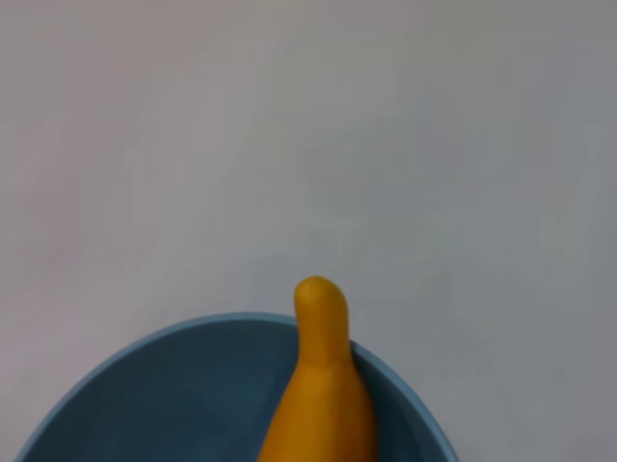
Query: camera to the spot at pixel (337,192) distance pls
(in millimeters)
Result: Approximately 344 mm
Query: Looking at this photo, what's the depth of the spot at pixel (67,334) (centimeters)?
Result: Approximately 34 cm
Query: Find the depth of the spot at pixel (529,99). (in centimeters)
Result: Approximately 34 cm
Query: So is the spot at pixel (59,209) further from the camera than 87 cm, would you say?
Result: No
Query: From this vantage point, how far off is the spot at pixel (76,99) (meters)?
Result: Approximately 0.47 m
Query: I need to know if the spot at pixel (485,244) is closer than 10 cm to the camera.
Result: No
